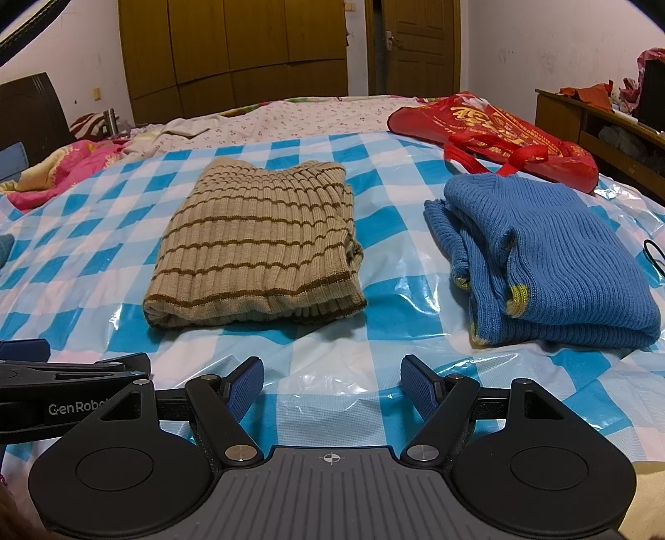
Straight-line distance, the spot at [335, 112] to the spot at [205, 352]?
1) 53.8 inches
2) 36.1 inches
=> 2
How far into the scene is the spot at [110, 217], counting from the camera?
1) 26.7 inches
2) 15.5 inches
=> 2
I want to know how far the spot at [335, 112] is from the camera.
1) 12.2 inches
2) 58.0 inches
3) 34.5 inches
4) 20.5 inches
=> 3
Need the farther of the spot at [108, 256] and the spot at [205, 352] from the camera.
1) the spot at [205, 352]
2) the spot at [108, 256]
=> 2
